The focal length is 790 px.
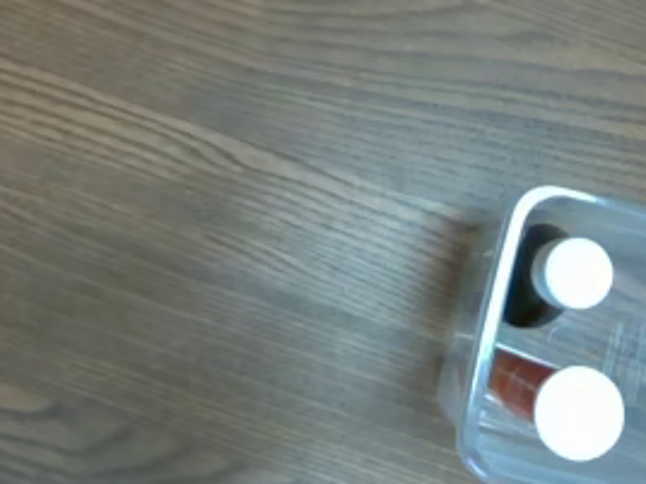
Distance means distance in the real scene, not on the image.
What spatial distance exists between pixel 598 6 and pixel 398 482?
0.973ft

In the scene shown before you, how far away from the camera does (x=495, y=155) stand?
0.442 m

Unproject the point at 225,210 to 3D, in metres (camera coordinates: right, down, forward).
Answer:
(-0.052, -0.018, 0.428)

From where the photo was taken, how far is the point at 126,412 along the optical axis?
0.419m

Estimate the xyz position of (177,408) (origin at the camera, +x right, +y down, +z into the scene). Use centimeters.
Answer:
(-7.6, 8.6, 42.1)

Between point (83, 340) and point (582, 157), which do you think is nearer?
point (83, 340)

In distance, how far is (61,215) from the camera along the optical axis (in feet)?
1.380

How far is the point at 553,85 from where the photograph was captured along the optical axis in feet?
1.466

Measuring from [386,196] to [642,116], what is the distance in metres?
0.161

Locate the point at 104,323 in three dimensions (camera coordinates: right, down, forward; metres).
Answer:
(-0.114, 0.042, 0.420)

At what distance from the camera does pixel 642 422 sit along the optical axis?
0.442 meters

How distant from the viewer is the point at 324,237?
43.2 cm

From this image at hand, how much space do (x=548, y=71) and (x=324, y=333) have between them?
7.83 inches

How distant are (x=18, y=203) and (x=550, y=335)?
29.8 centimetres

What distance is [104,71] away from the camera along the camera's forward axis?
0.426 meters

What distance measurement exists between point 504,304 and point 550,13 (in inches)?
7.36

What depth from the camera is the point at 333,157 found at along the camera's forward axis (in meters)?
0.434

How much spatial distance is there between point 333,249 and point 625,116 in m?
0.189

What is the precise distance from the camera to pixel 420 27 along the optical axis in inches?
17.39
